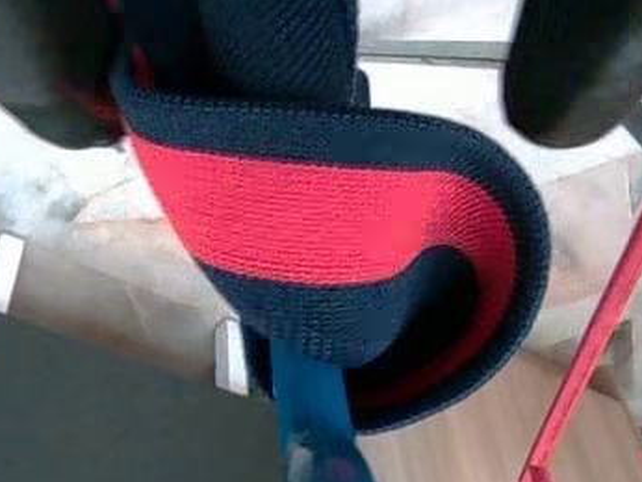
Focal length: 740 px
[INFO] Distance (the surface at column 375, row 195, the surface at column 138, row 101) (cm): 3.1
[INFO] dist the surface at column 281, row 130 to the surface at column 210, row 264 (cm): 2.7
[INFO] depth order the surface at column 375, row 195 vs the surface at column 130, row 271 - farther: surface at column 130, row 271
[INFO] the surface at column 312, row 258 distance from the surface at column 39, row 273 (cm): 113.3
